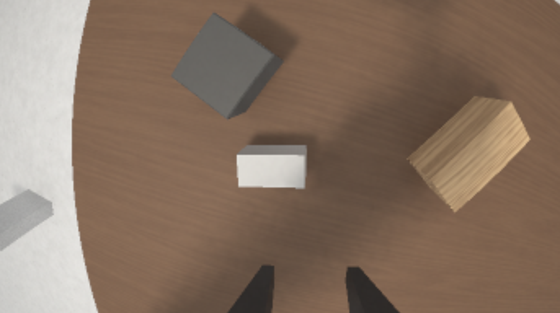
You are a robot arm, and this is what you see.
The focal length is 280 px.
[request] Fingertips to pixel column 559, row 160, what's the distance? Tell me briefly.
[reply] 0.286 meters, roughly.
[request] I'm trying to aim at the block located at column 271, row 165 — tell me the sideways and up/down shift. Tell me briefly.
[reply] I'd say 0.026 meters left and 0.047 meters up.
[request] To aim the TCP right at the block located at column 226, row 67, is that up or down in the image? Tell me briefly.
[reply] Up, in its own frame.
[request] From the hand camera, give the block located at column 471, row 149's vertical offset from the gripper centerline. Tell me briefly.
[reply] Moving 0.067 meters up aligns it.
